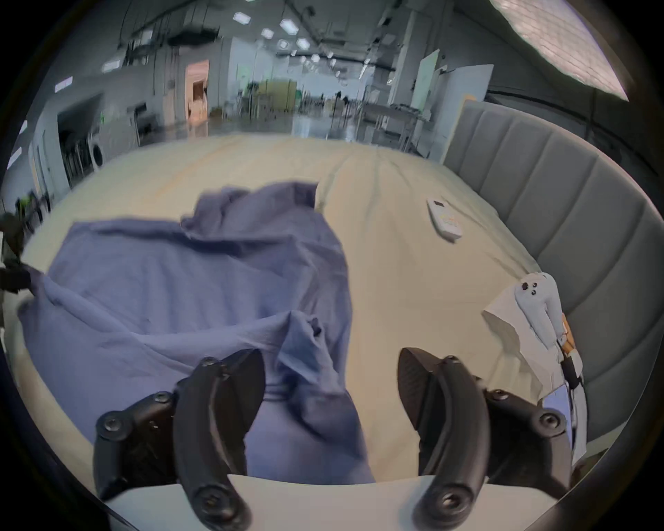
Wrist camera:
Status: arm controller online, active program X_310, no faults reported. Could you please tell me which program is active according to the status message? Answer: X_310
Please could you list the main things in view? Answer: Gripper fingers, blue-purple cloth, cream cover, grey padded panel, small white devices, ceiling lights
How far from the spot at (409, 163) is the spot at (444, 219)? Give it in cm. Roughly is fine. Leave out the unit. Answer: 39
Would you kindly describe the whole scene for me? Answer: A black two-fingered gripper is held over a broad surface covered in cream fabric, with a rumpled blue-purple cloth on the left and a few white items on the right. A grey padded panel runs along the right side. Behind it all is a large, bright indoor space with ceiling lights and a shiny floor.
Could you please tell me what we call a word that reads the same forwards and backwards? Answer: A palindrome
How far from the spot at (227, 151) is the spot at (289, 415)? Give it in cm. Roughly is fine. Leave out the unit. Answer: 65
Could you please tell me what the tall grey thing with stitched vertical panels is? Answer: It looks like a padded headboard or backrest along the edge of the bed-like surface.
